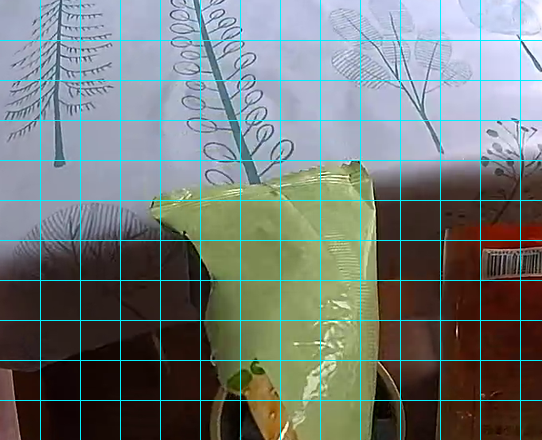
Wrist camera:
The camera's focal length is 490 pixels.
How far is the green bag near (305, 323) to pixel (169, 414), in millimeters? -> ~778 mm
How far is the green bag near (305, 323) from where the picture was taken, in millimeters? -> ~95 mm
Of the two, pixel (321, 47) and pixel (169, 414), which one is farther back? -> pixel (169, 414)
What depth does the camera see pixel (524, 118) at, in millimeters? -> ~239 mm
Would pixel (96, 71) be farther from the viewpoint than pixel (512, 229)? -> yes
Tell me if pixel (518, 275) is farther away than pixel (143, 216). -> no
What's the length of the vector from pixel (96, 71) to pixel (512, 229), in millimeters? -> ~222 mm
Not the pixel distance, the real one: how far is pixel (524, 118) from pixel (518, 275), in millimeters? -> ~110 mm
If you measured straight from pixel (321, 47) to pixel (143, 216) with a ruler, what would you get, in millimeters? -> ~130 mm
